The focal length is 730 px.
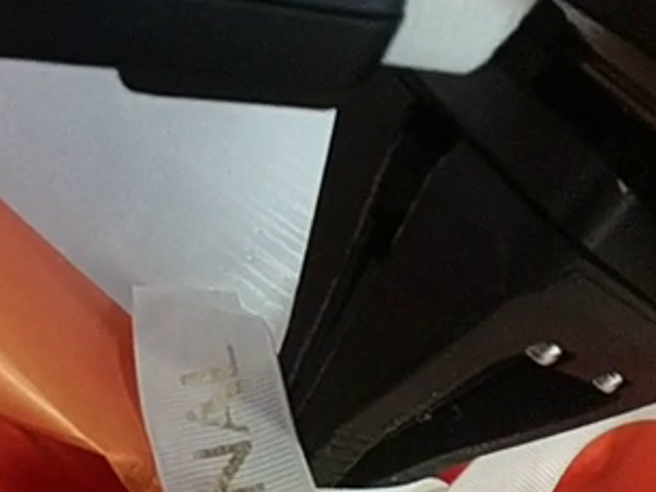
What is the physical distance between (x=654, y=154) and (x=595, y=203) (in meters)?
0.01

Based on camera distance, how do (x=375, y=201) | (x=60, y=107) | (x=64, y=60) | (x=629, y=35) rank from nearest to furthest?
(x=64, y=60), (x=629, y=35), (x=375, y=201), (x=60, y=107)

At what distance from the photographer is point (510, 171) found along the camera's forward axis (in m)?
0.08

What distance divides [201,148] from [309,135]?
0.127 feet

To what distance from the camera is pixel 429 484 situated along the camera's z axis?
128 millimetres

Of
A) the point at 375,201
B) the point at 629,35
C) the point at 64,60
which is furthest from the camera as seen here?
the point at 375,201

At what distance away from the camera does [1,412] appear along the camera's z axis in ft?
0.33

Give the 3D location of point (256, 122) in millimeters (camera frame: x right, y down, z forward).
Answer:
(-22, -39, 225)

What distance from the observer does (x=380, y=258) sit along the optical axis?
10.2 cm

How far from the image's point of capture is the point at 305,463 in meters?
0.11

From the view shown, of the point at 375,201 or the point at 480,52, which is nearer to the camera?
the point at 480,52

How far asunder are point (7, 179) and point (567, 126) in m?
0.15

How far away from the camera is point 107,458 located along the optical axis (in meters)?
0.10

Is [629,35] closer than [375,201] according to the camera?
Yes

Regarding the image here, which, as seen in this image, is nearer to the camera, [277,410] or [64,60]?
[64,60]

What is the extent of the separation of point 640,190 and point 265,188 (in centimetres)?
15.5

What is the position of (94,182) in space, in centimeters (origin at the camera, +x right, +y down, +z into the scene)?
(-6.5, -1.7, 19.5)

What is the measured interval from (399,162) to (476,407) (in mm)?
45

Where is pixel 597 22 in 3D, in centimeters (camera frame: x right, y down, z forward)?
(3.2, -2.5, 7.9)

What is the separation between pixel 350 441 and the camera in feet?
0.35

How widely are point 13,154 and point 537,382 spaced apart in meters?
0.15

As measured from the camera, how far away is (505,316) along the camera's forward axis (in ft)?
0.27

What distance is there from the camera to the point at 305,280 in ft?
0.36
